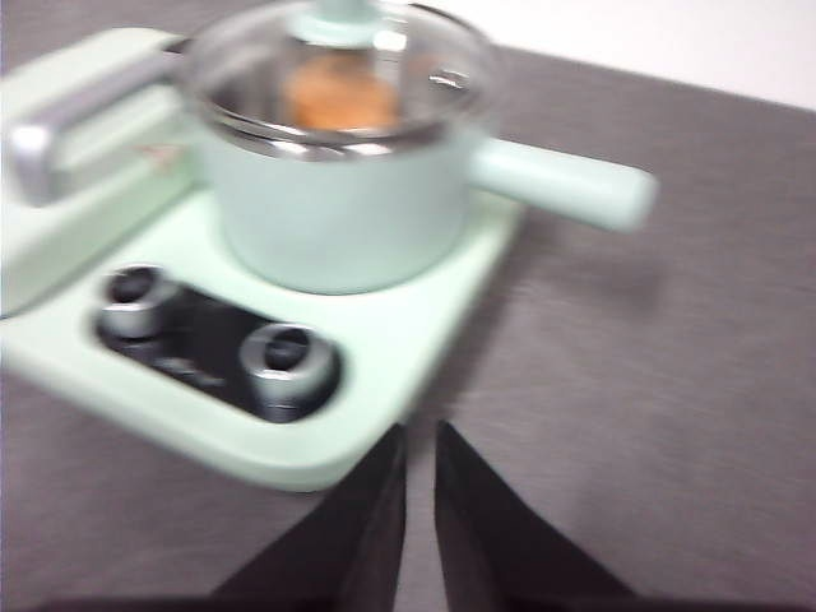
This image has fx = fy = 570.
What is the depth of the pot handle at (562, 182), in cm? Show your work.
Real size ≈ 2.9 cm
Edge pixels: (556, 213), (569, 155)
Size in pixels = √((569 − 556)² + (213 − 155)²) = 59 px
Distance = focal length × real size ÷ size in pixels = 570 × 2.9 ÷ 59 = 28.0 cm
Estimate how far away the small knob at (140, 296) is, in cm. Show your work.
Real size ≈ 3.6 cm
Edge pixels: (135, 338), (144, 265)
Size in pixels = √((144 − 135)² + (338 − 265)²) = 74 px
Distance = focal length × real size ÷ size in pixels = 570 × 3.6 ÷ 74 = 27.7 cm
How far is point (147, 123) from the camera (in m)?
0.334
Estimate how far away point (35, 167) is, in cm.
27.4
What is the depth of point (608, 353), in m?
0.350
